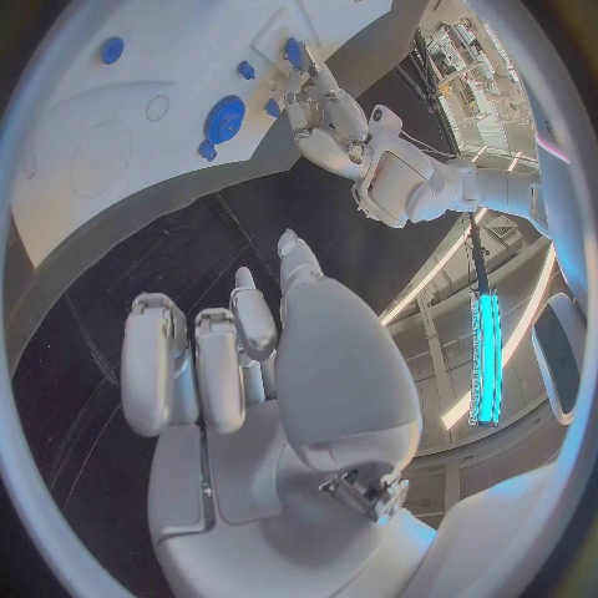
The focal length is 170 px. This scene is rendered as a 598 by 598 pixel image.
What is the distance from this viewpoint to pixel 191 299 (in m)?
0.701

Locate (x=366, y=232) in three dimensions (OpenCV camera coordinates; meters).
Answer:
(0.488, -0.353, 1.020)

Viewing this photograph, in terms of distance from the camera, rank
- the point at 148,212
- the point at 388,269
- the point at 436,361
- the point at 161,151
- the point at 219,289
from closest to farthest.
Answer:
1. the point at 161,151
2. the point at 148,212
3. the point at 219,289
4. the point at 388,269
5. the point at 436,361

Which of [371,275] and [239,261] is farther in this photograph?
[371,275]

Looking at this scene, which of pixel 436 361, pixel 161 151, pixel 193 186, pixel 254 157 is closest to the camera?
pixel 161 151

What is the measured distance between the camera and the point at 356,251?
1071mm

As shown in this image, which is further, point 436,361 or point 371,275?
point 436,361

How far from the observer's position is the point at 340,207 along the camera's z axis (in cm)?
93.5

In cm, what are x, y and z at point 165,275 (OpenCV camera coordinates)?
(-55.4, -7.9, 60.2)

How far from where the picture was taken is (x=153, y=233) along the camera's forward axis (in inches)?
21.03

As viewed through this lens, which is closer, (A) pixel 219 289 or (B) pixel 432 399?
(A) pixel 219 289

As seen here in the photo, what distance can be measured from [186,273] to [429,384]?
131.52 inches

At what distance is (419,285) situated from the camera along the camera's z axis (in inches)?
87.65

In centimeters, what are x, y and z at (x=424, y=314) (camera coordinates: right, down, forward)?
(218.2, 21.0, 230.4)

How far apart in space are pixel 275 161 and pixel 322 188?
455 mm

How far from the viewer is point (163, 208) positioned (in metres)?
0.220

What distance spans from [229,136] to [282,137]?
253mm

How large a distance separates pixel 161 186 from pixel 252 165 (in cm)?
27.2

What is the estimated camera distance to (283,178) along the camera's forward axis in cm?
83.1

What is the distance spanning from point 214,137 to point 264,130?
0.162m

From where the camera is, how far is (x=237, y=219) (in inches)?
33.22

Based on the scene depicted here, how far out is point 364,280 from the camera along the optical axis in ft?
3.835

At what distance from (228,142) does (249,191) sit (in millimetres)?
658
